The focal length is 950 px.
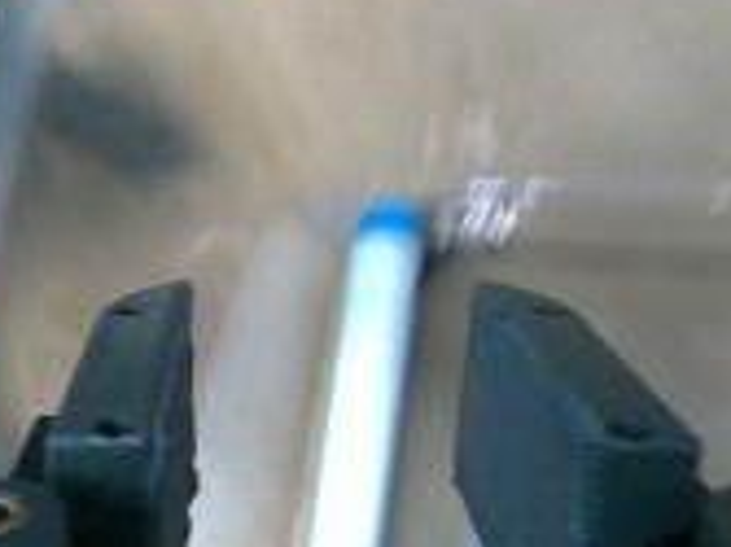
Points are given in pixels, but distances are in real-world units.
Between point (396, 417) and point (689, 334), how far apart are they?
0.209ft

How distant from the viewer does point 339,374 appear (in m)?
0.203

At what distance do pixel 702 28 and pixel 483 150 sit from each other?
56 millimetres

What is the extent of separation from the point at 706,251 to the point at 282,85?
109 mm

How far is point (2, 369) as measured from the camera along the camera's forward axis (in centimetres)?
23.5

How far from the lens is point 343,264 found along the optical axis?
8.99 inches

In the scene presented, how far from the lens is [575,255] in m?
0.219

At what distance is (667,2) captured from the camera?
23.6 centimetres

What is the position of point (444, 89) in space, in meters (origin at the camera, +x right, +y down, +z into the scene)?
(0.018, -0.044, 0.239)

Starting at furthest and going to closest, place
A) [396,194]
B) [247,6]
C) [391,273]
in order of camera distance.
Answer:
[247,6]
[396,194]
[391,273]

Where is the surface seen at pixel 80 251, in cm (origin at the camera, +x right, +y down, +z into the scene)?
(-7.5, -0.6, 24.3)

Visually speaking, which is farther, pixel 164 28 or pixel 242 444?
pixel 164 28

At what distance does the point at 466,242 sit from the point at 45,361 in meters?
0.108

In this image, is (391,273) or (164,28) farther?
(164,28)

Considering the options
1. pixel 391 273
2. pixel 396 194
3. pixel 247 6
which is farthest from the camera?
pixel 247 6

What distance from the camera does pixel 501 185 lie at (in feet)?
0.748

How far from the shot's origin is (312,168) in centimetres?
23.8

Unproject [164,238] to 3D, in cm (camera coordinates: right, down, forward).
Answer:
(-5.2, -0.9, 24.0)

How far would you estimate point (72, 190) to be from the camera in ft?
0.818

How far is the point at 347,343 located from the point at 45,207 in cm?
9.9

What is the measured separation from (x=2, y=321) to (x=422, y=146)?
0.383 ft

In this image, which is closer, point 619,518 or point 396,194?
point 619,518

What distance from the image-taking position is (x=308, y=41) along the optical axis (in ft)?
0.821
